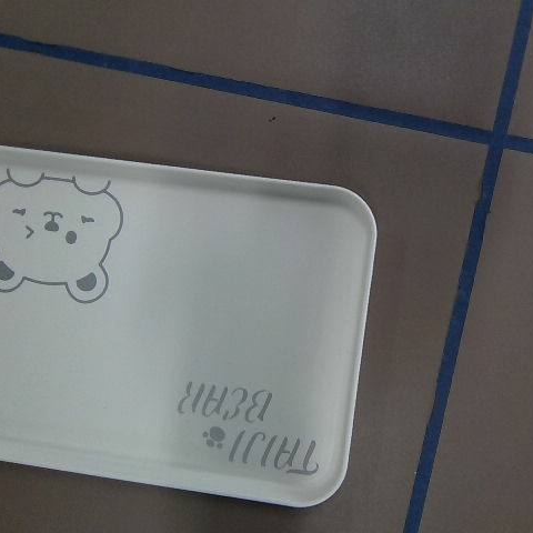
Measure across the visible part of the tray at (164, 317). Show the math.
True span ≈ 22.4 cm
Opposite edges: (134, 481), (172, 168)
Span in the image = √((172 - 134)² + (481 - 168)²) = 315 px
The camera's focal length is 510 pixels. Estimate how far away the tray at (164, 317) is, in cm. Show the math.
Distance from the camera = focal length · true span / span in the image = 510 · 22.4 / 315 = 36.3 cm
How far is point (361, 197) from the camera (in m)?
0.36
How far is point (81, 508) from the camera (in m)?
0.37
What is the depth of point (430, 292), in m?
0.36
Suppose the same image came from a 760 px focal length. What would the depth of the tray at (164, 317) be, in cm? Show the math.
Distance from the camera = focal length · true span / span in the image = 760 · 22.4 / 315 = 54.0 cm
